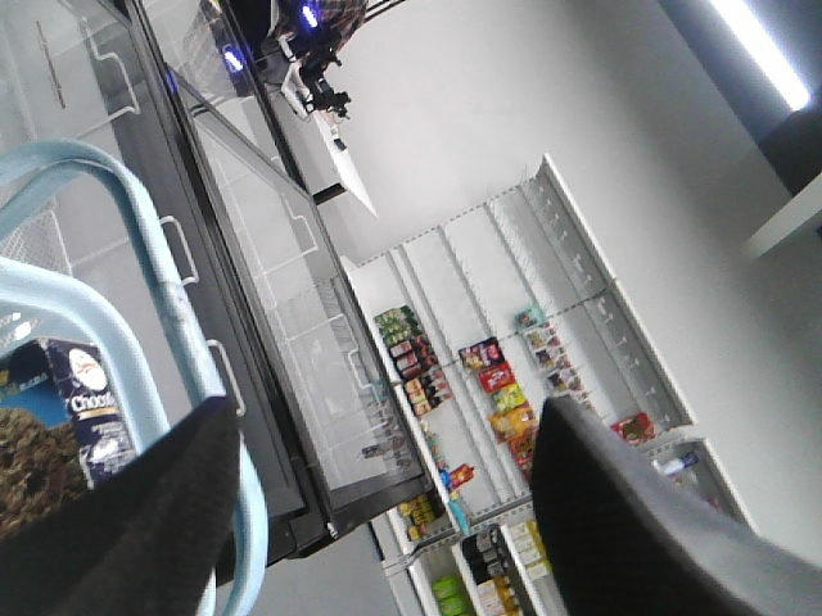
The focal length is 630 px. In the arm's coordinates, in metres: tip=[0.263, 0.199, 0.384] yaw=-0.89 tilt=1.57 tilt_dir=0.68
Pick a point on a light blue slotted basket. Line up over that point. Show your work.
Light blue slotted basket: at (49, 295)
Spot straight below the gripper: left of the image
Offset right in the image: about -0.028 m (measured in the arm's xy plane; from this camera angle, the point appears right of the landing spot)
Offset up in the image: about 0.199 m
Image right, in the arm's axes = (cos(yaw), sin(yaw)) = (cos(-0.89), sin(-0.89)) = (0.629, -0.777)
Image up, in the arm's axes = (-sin(yaw), cos(yaw)) = (0.777, 0.629)
Move = offset right * image right + offset up * image up = -0.028 * (0.629, -0.777) + 0.199 * (0.777, 0.629) = (0.137, 0.147) m
New position = tip + move = (0.263, 0.199) + (0.137, 0.147) = (0.400, 0.346) m
Distance to move = sqrt(0.137^2 + 0.147^2) = 0.201 m
Lined up before the move (within 0.02 m)? 0.201 >= 0.02, so no
